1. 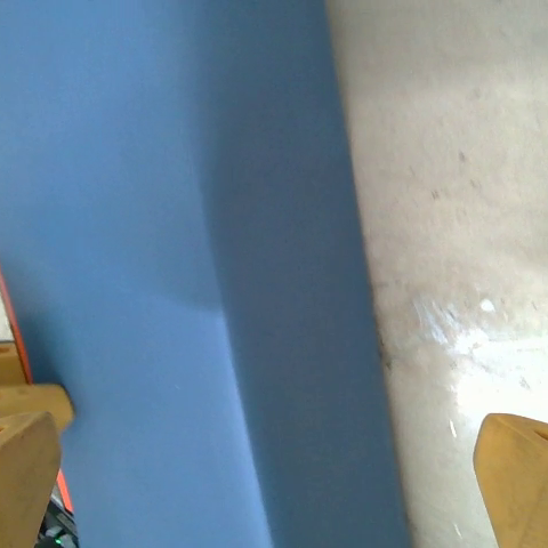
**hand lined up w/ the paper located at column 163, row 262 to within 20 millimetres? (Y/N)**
N

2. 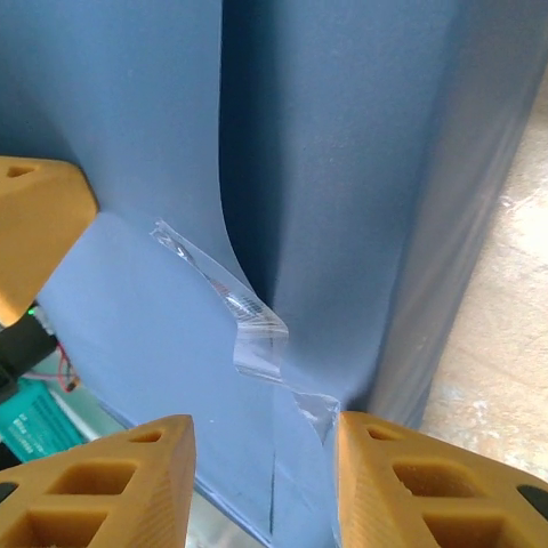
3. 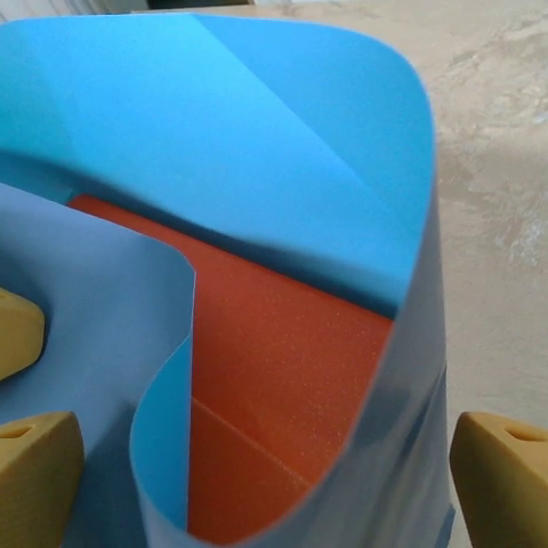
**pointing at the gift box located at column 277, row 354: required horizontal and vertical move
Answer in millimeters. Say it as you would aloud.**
two millimetres right, ten millimetres up

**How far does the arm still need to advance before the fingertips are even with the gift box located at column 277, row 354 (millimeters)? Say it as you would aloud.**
thirteen millimetres

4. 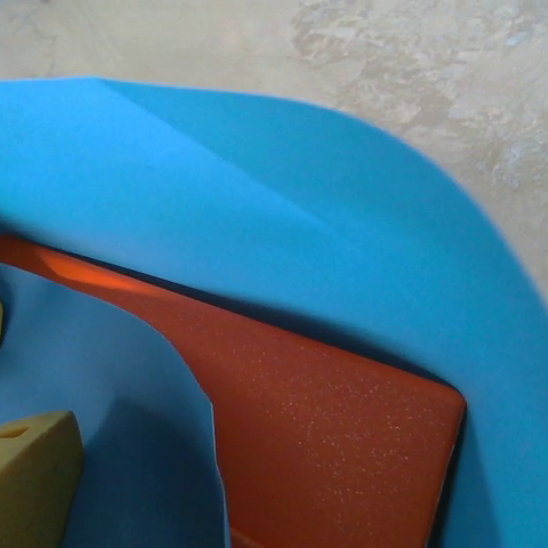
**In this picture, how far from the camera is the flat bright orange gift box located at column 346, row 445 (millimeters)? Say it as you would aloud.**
eighty-eight millimetres

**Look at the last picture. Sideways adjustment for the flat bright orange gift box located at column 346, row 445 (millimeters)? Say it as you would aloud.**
sixteen millimetres right

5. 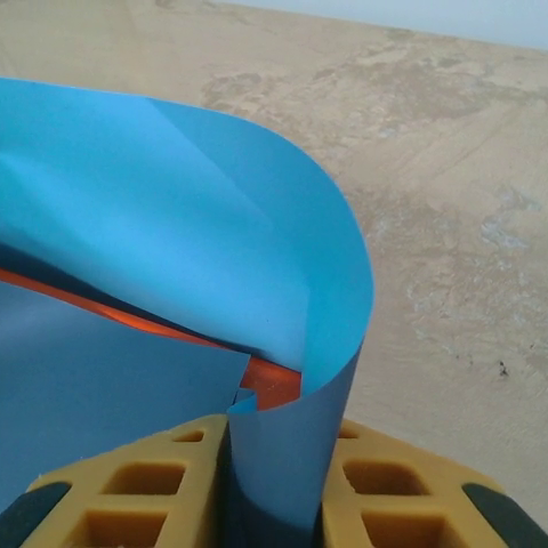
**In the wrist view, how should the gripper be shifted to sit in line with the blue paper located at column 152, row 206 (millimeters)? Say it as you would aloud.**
twenty-seven millimetres left, thirty-nine millimetres up

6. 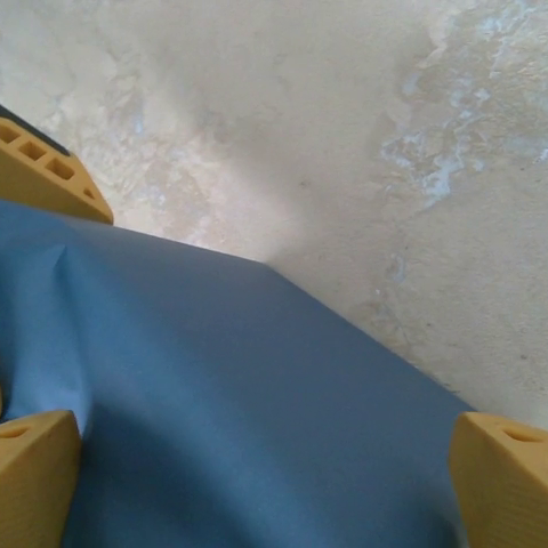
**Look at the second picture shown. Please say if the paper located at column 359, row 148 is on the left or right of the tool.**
right

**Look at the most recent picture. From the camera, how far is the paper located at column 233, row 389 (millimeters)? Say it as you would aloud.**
ninety-one millimetres

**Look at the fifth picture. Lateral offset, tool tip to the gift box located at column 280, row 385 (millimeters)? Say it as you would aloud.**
three millimetres right

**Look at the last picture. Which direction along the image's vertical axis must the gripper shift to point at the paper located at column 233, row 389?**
up

